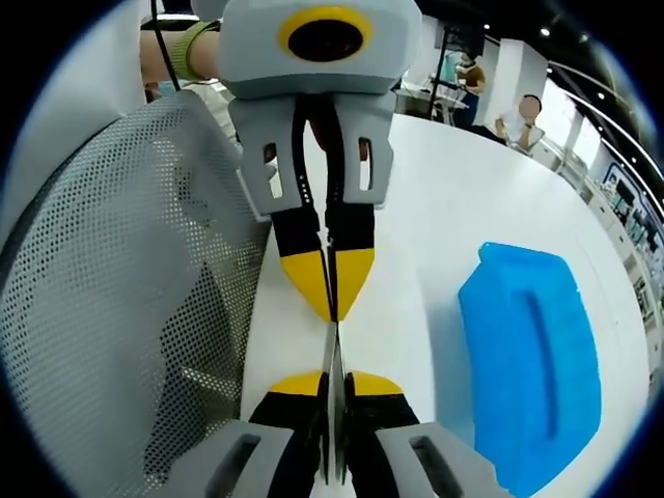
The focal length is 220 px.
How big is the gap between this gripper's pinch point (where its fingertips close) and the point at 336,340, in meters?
0.017

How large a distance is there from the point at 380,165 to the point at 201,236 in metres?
0.131

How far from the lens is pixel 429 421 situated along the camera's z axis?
0.102 m

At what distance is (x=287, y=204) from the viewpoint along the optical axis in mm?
99

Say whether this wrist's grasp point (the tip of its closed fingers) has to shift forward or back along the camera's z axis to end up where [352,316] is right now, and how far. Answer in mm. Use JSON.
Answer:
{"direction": "forward", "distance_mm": 21}

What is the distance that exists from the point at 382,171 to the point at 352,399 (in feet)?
0.336

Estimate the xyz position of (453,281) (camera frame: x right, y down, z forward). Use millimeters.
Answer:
(101, 13, 166)

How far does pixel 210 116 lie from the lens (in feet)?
0.446

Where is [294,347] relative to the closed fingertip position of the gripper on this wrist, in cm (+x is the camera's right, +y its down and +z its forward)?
(-3.0, -1.0, 0.6)

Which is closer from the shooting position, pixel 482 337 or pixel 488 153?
pixel 482 337

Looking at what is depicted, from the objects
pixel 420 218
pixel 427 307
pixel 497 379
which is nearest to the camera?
pixel 497 379

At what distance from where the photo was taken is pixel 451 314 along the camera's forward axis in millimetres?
147

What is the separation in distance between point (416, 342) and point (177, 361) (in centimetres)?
16.0

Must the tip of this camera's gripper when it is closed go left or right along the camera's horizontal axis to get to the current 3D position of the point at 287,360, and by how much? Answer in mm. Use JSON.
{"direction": "left", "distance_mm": 33}

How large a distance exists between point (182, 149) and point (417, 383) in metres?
0.237

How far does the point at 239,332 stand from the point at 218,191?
0.378ft

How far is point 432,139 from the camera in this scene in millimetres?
385

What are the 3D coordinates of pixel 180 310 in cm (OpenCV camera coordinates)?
(-10.3, 3.0, 11.7)

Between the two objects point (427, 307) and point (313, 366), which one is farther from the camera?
point (427, 307)

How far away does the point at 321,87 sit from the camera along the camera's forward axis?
0.073 meters

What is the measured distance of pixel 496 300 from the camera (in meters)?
0.104

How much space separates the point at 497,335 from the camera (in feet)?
0.322

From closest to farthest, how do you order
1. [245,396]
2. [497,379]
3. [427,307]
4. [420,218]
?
[497,379] < [245,396] < [427,307] < [420,218]

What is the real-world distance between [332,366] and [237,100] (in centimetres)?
15.4

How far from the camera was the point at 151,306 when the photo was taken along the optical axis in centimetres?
10.1

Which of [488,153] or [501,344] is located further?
[488,153]

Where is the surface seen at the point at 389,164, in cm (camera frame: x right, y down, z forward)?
(2.7, -5.0, 9.7)
